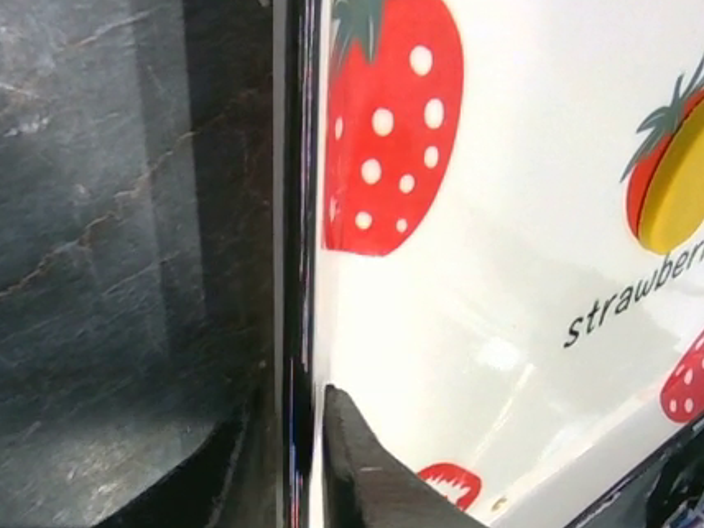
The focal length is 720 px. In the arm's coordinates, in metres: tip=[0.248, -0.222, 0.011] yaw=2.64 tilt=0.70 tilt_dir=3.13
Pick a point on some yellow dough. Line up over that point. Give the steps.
Yellow dough: at (703, 158)
Where the gripper would land: (275, 391)
Gap right in the picture ≈ 0.154 m
Gap up in the picture ≈ 0.021 m
Picture right, in the arm's axes = (cos(yaw), sin(yaw)) = (cos(2.64), sin(2.64)) = (-0.877, 0.481)
Picture up, in the arm's axes = (-sin(yaw), cos(yaw)) = (-0.481, -0.877)
Move = gap right * picture right + gap up * picture up = 0.154 * (-0.877, 0.481) + 0.021 * (-0.481, -0.877) = (-0.145, 0.056) m
New position = tip + move = (0.248, -0.222) + (-0.145, 0.056) = (0.103, -0.166) m
Length of the move = sqrt((-0.145)^2 + 0.056^2) = 0.155 m
Lined up before the move (within 0.02 m)? 0.155 >= 0.02, so no
